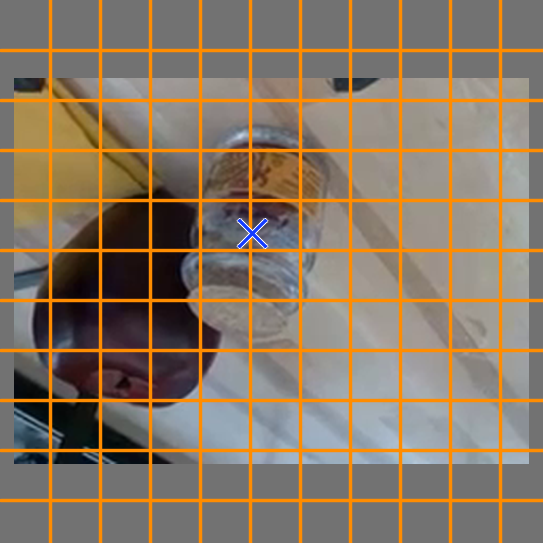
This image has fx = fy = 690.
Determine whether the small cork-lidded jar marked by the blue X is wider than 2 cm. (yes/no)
yes
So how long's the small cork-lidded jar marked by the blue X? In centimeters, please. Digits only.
6.7
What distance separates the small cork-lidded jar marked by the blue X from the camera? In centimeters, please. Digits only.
20.5
